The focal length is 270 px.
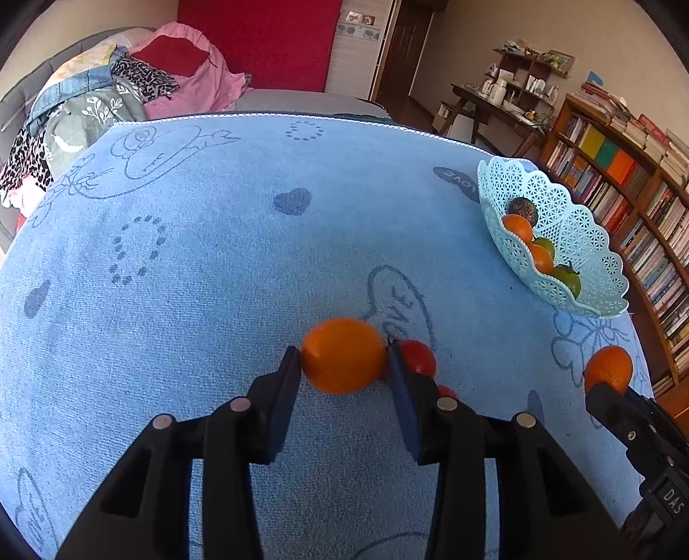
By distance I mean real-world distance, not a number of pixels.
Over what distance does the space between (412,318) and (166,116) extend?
1.130m

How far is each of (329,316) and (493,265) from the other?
164 mm

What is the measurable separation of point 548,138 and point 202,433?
6.741 feet

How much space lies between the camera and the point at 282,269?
6.79 inches

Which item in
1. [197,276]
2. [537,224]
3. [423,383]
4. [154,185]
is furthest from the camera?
[537,224]

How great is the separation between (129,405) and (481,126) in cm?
314.7

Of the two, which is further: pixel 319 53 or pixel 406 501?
pixel 319 53

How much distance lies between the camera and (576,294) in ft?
0.543

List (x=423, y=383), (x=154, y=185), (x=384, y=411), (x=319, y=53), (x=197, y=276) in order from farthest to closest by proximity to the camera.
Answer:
(x=319, y=53)
(x=154, y=185)
(x=197, y=276)
(x=384, y=411)
(x=423, y=383)

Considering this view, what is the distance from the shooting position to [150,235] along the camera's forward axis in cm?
16.3

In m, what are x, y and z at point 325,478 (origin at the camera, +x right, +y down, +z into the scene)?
(-0.009, 0.096, 0.105)

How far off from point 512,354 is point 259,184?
0.250m

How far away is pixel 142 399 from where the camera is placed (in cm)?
10.2

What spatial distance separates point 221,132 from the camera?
0.274 m

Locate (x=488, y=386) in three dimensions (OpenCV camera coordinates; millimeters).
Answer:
(95, 70, 151)

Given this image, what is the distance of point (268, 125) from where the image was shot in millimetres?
312

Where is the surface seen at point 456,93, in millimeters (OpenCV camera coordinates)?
(1062, -1775, 1968)

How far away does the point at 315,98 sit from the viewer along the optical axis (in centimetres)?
163.1

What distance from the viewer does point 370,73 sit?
252.1 centimetres

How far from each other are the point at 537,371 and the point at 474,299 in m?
0.081

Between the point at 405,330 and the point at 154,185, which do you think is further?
the point at 154,185

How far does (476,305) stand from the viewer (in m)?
0.190

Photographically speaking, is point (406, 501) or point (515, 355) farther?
point (515, 355)
